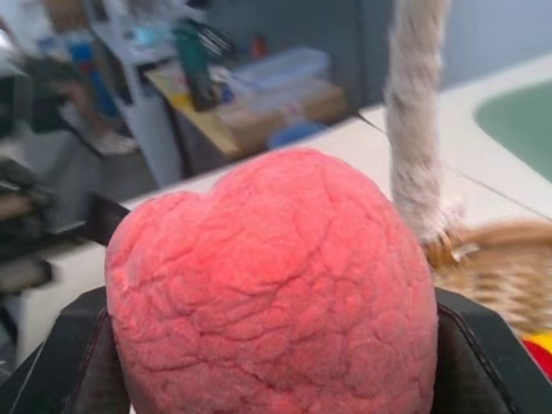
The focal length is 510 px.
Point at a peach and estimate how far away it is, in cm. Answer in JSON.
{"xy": [272, 349], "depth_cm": 6.5}
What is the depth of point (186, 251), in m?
0.071
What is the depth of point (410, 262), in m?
0.075
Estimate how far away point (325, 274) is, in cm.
6.7
